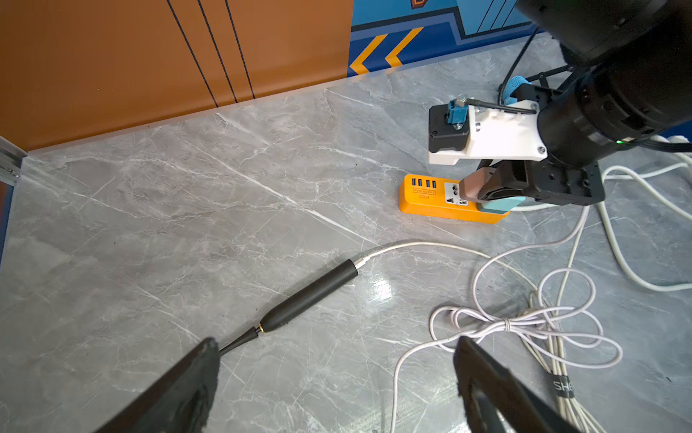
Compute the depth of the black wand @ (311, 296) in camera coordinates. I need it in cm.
30.8
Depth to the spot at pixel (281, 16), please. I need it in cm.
38.8
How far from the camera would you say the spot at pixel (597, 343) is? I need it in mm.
324
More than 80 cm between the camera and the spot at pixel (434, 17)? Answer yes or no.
No
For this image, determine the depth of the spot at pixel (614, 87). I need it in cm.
16.1
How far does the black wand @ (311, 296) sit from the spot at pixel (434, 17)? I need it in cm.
55.4
